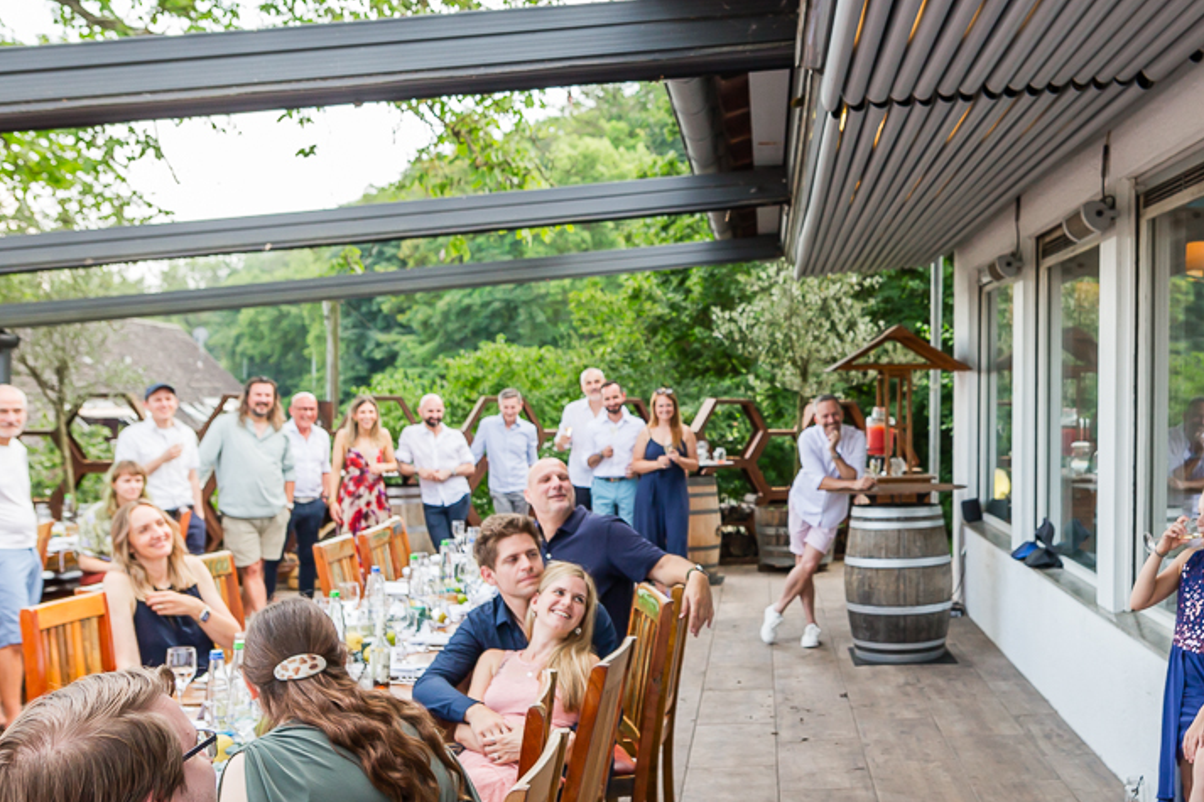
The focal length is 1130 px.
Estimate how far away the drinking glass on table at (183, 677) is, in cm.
321.3
